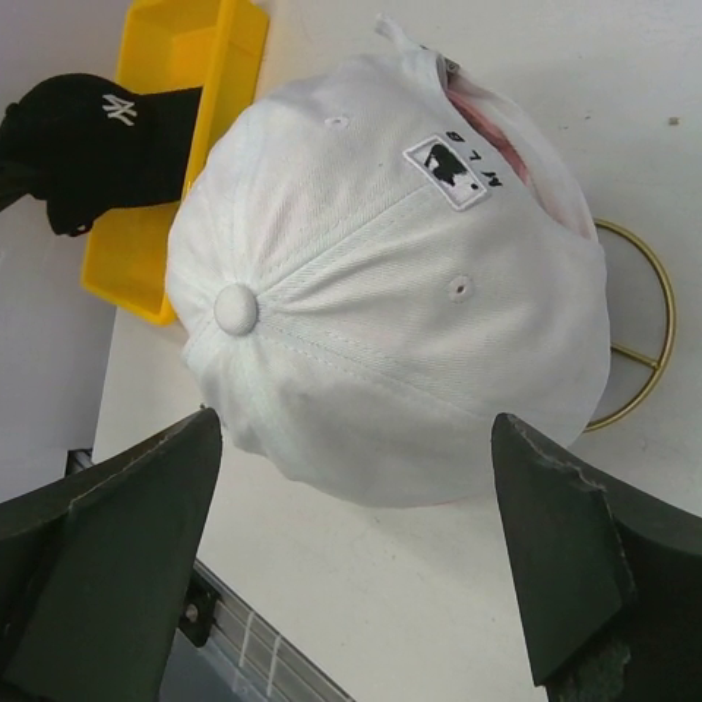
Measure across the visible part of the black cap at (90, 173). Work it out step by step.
True size ≈ 16.3 cm
Edge pixels: (83, 232), (102, 79)
Size in pixels = sqrt((102 - 83)^2 + (232 - 79)^2) = 154 px
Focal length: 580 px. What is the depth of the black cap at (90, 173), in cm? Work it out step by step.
Distance = focal length * true size / size in pixels = 580 * 16.3 / 154 = 61.4 cm
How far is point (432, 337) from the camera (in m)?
0.187
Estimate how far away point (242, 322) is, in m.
0.189
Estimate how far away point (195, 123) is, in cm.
63.9
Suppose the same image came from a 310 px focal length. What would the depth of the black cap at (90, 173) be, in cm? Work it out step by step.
Distance = focal length * true size / size in pixels = 310 * 16.3 / 154 = 32.8 cm
